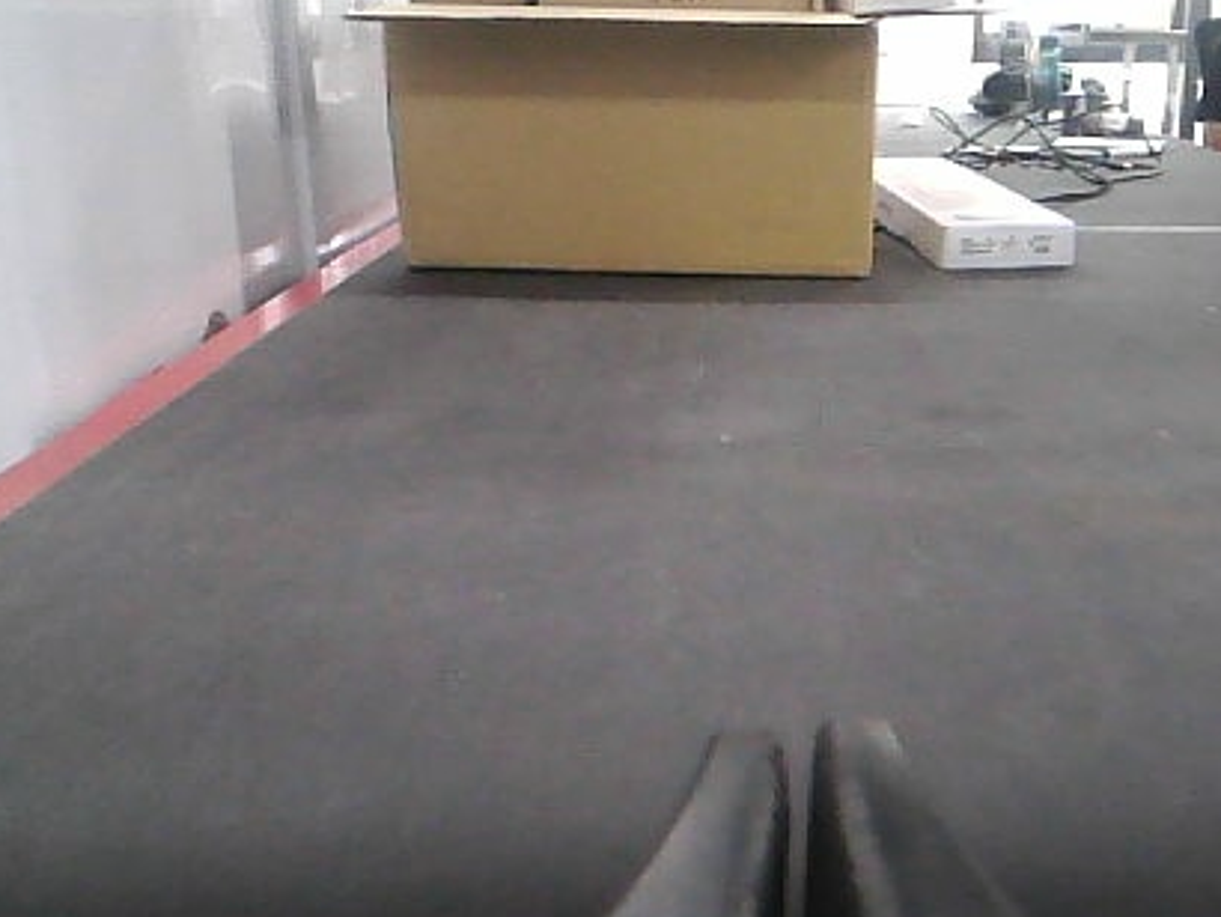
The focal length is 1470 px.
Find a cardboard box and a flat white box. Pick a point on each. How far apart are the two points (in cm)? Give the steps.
Cardboard box: pixel (635, 141), depth ≈ 136.0 cm
Flat white box: pixel (975, 218), depth ≈ 147.9 cm
Offset across the image ≈ 33.2 cm
Depth offset = 147.9 - 136.0 = 11.9 cm
Distance = sqrt(offset across the image^2 + depth offset^2) = sqrt(33.2^2 + 11.9^2) = 35.3 cm
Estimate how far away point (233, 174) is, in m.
1.28
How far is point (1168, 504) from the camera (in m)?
0.79
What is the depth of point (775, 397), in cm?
99.1
